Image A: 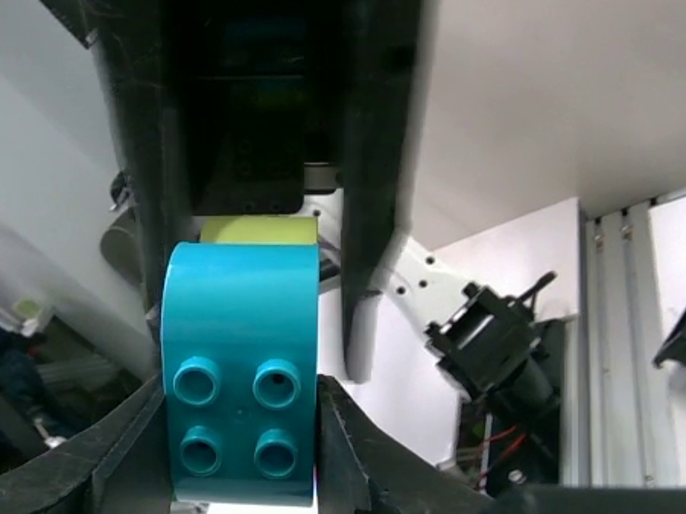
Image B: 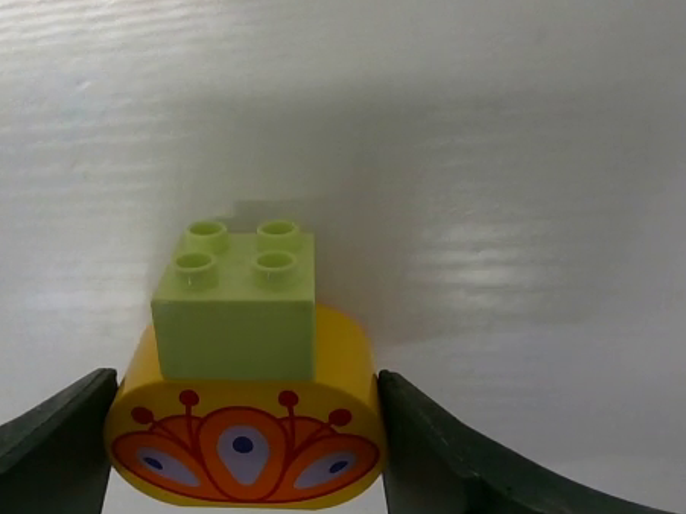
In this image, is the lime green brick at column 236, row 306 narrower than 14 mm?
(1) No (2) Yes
(1) No

